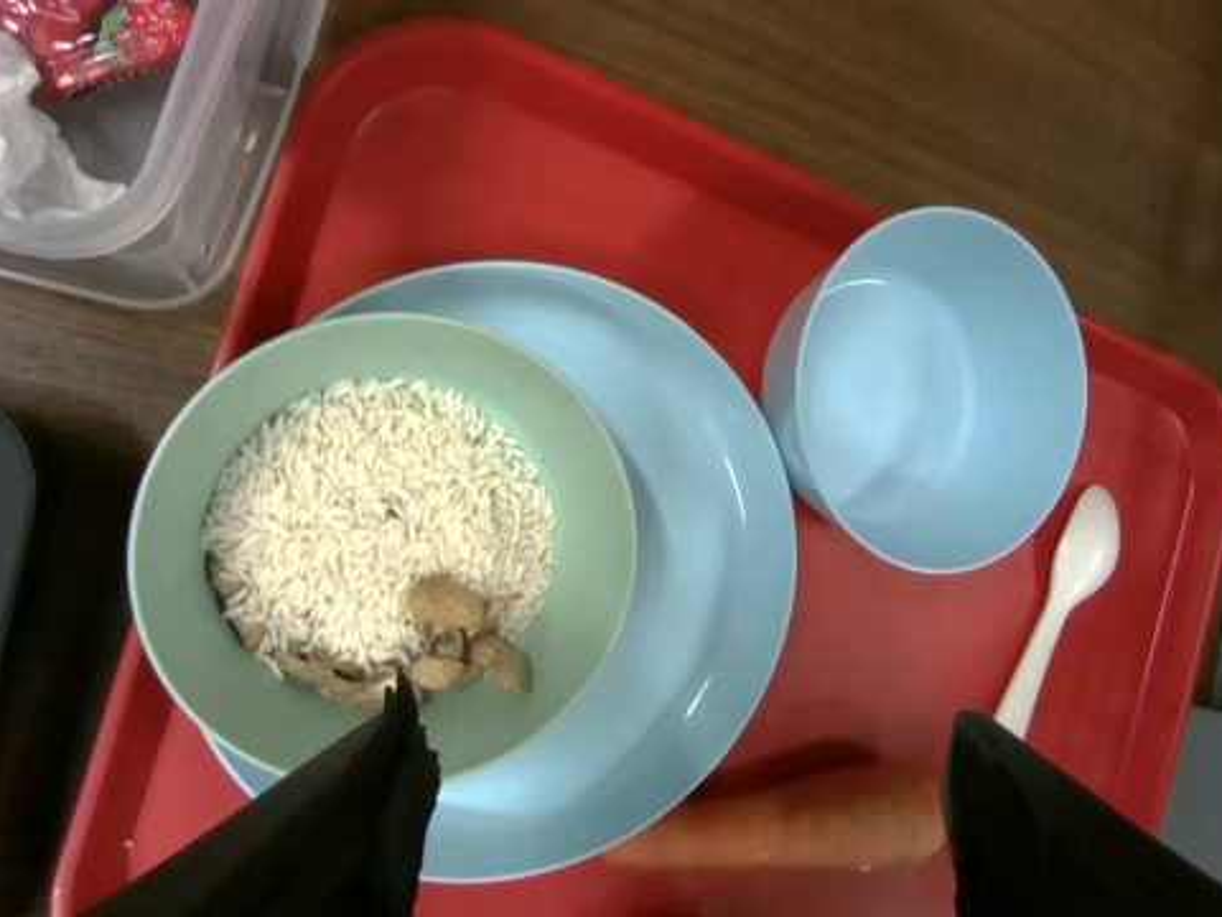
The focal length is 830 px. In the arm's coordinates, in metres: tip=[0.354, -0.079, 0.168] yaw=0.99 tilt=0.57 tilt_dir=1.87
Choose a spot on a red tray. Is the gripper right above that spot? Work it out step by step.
Red tray: pixel (469, 151)
Going straight down, the gripper lands at: (481, 559)
Offset right in the picture ≈ -0.002 m
Offset up in the picture ≈ 0.124 m
Picture right, in the arm's axes = (cos(yaw), sin(yaw)) = (cos(0.99), sin(0.99)) = (0.549, 0.836)
Picture up, in the arm's axes = (-sin(yaw), cos(yaw)) = (-0.836, 0.549)
Move = offset right · picture right + offset up · picture up = -0.002 · (0.549, 0.836) + 0.124 · (-0.836, 0.549) = (-0.105, 0.066) m
Goal = tip + move = (0.354, -0.079) + (-0.105, 0.066) = (0.249, -0.013) m
Distance to move = √((-0.105)² + 0.066²) = 0.124 m
Lined up (within 0.02 m)? 0.124 ≥ 0.02, so no
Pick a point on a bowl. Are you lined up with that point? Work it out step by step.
Bowl: pixel (927, 373)
Going straight down, the gripper lands at: (481, 559)
Offset right in the picture ≈ 0.171 m
Offset up in the picture ≈ 0.063 m
Picture right, in the arm's axes = (cos(yaw), sin(yaw)) = (cos(0.99), sin(0.99)) = (0.549, 0.836)
Picture up, in the arm's axes = (-sin(yaw), cos(yaw)) = (-0.836, 0.549)
Move = offset right · picture right + offset up · picture up = 0.171 · (0.549, 0.836) + 0.063 · (-0.836, 0.549) = (0.041, 0.178) m
Goal = tip + move = (0.354, -0.079) + (0.041, 0.178) = (0.395, 0.099) m
Distance to move = √(0.041² + 0.178²) = 0.183 m
Lined up (within 0.02 m)? 0.183 ≥ 0.02, so no
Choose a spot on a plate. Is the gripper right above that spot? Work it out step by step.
Plate: pixel (538, 813)
Going straight down, the gripper lands at: (481, 559)
Offset right in the picture ≈ 0.020 m
Offset up in the picture ≈ -0.084 m
Picture right, in the arm's axes = (cos(yaw), sin(yaw)) = (cos(0.99), sin(0.99)) = (0.549, 0.836)
Picture up, in the arm's axes = (-sin(yaw), cos(yaw)) = (-0.836, 0.549)
Move = offset right · picture right + offset up · picture up = 0.020 · (0.549, 0.836) + (-0.084) · (-0.836, 0.549) = (0.081, -0.029) m
Goal = tip + move = (0.354, -0.079) + (0.081, -0.029) = (0.435, -0.108) m
Distance to move = √(0.081² + (-0.029)²) = 0.086 m
Lined up (within 0.02 m)? 0.086 ≥ 0.02, so no
